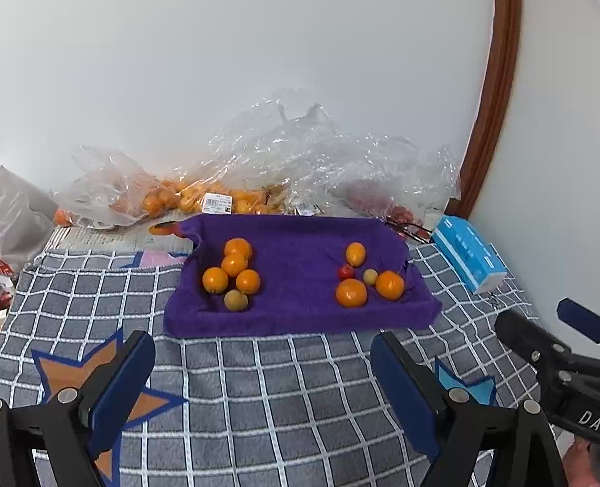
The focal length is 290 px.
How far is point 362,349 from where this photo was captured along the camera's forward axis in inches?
13.70

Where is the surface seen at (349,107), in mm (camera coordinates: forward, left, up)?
(558, -108, 281)

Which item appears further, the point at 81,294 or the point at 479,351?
the point at 479,351

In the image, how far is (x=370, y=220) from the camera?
1.738 ft

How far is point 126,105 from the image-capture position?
437 mm

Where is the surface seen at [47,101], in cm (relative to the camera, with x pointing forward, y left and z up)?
(36.4, 48.2, 29.4)

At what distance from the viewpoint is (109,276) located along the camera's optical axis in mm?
353

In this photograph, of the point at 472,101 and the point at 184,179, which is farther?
the point at 472,101

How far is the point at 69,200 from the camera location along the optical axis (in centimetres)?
29.2

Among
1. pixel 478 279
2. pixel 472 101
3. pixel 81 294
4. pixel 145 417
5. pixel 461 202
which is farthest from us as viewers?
pixel 461 202

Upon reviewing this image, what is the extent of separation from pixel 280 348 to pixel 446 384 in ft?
0.728

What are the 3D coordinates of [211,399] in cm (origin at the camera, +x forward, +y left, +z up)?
(25.5, 8.5, -15.7)

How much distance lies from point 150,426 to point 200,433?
0.161ft

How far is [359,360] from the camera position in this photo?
329 millimetres

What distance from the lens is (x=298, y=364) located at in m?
0.313

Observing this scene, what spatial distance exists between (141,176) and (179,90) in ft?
0.614

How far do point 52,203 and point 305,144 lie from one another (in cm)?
57.7

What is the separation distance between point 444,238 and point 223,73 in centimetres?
51.7

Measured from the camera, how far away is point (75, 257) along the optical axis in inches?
14.06

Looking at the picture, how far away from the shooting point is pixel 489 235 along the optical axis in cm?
67.5

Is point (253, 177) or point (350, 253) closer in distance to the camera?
point (350, 253)

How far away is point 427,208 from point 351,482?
24.04 inches

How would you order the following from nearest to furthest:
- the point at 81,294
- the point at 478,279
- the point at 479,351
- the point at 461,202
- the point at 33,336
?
the point at 33,336, the point at 81,294, the point at 479,351, the point at 478,279, the point at 461,202
